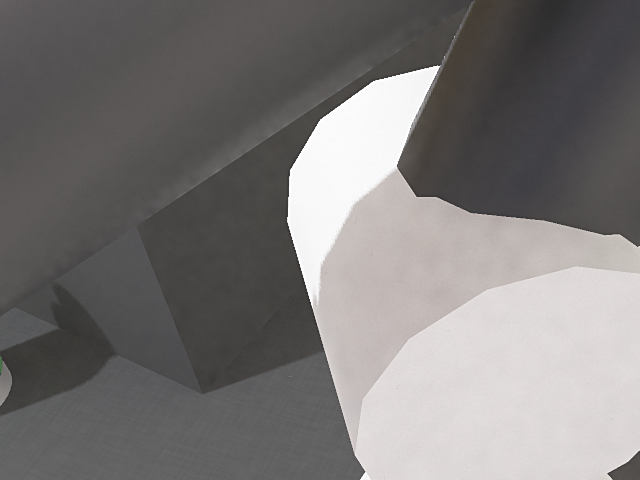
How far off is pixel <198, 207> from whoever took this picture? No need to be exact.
Approximately 46 centimetres.
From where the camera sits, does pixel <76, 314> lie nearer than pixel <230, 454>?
Nope.
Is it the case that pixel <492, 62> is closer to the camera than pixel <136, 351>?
Yep.
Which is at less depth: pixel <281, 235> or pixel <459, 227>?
Pixel <459, 227>.
